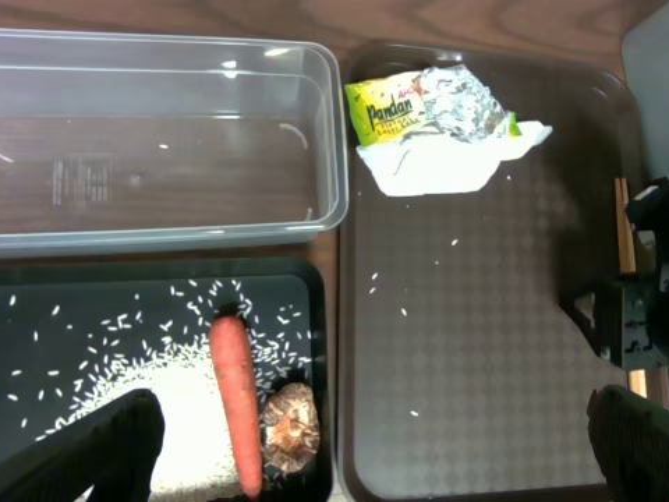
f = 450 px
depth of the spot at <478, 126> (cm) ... 38.2
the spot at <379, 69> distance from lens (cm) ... 41.6
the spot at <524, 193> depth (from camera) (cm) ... 41.2
